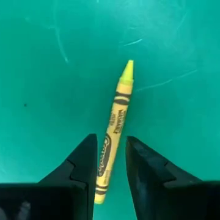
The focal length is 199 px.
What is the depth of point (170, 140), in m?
0.12
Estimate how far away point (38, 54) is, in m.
0.11
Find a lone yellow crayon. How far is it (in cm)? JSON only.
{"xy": [115, 123], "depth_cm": 11.3}
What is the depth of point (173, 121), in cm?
11.5
